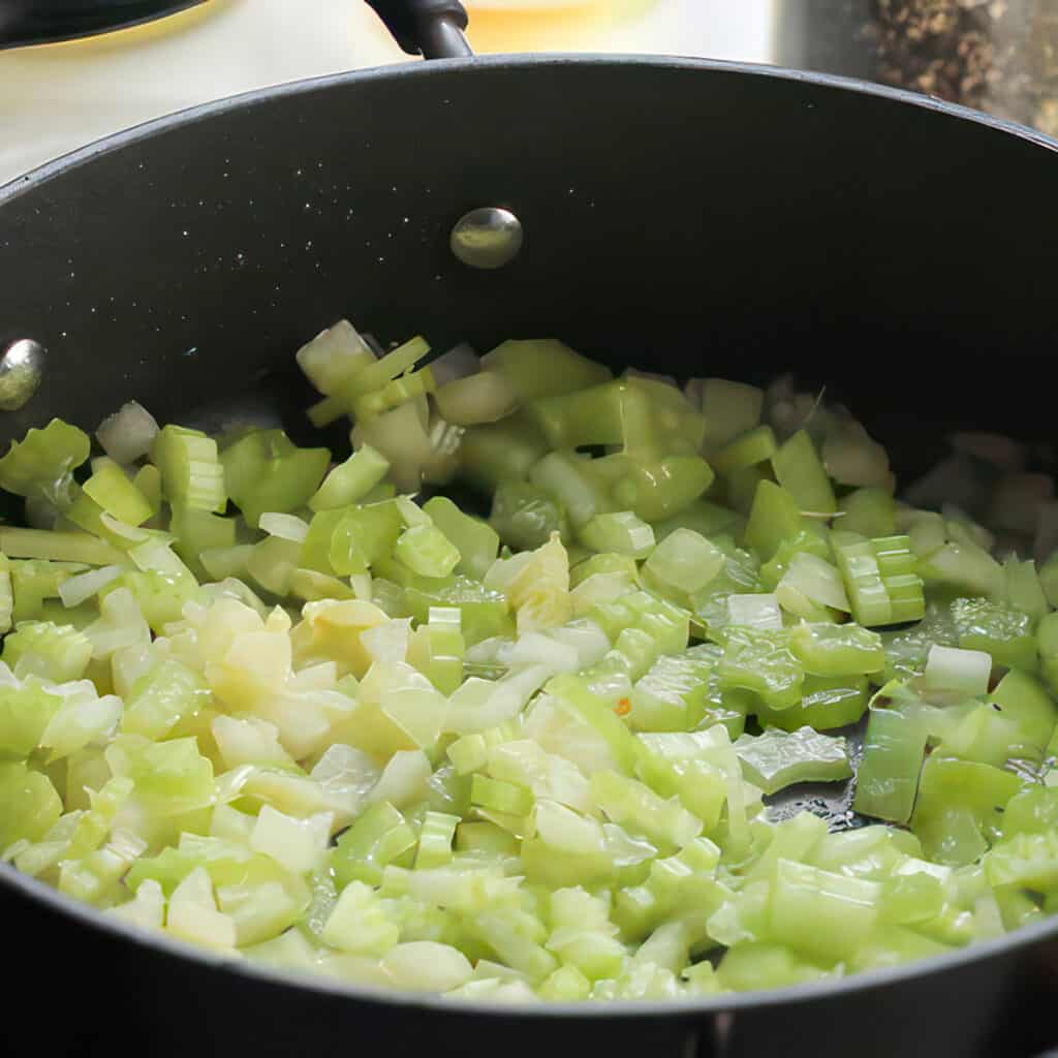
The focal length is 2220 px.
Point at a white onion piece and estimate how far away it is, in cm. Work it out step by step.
Location: (476, 399)
Edges: (437, 404), (517, 393)
Span in pixels = √((517 - 437)² + (404 - 393)²) = 81 px
Real span ≈ 1.5 cm
Distance = focal length · real span / span in pixels = 2220 · 1.5 / 81 = 41.1 cm
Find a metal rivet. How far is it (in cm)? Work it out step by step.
Location: (487, 237)
Edges: (449, 245), (521, 230)
Span in pixels = √((521 - 449)² + (245 - 230)²) = 74 px
Real span ≈ 1.3 cm
Distance = focal length · real span / span in pixels = 2220 · 1.3 / 74 = 39.0 cm
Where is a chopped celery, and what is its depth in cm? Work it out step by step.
Location: (792, 757)
Edges: (739, 757), (847, 758)
Span in pixels = √((847 - 739)² + (758 - 757)²) = 108 px
Real span ≈ 1.9 cm
Distance = focal length · real span / span in pixels = 2220 · 1.9 / 108 = 39.1 cm
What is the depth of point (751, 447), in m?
0.42
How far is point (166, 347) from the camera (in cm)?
40.3
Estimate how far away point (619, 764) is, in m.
0.37
